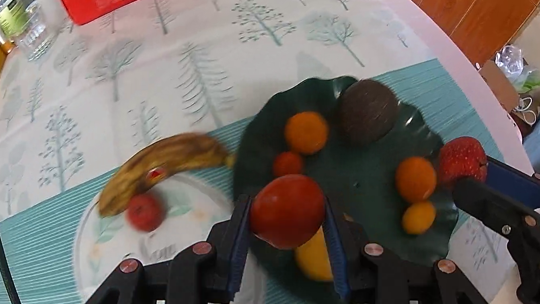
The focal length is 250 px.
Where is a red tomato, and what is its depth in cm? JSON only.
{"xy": [288, 211], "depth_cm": 10.5}
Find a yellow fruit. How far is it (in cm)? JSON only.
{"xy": [417, 218], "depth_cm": 20.6}
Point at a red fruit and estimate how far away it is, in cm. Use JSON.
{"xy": [462, 156], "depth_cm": 10.8}
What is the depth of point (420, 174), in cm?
21.7
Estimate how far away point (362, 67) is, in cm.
32.3
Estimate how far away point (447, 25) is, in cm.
138.7
